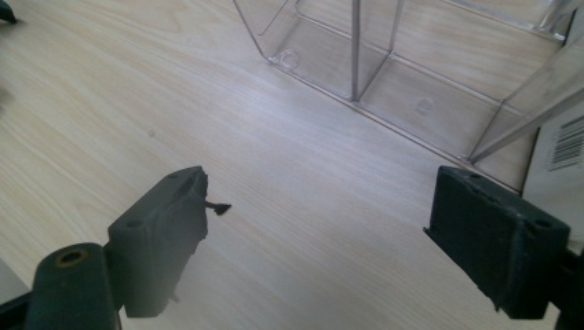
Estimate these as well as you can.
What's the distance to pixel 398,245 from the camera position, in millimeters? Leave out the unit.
181
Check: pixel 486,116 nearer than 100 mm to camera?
no
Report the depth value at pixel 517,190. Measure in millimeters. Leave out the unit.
173
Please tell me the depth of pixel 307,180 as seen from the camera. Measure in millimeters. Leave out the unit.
202
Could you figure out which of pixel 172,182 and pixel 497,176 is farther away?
pixel 497,176
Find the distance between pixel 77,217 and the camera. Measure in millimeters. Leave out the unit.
235
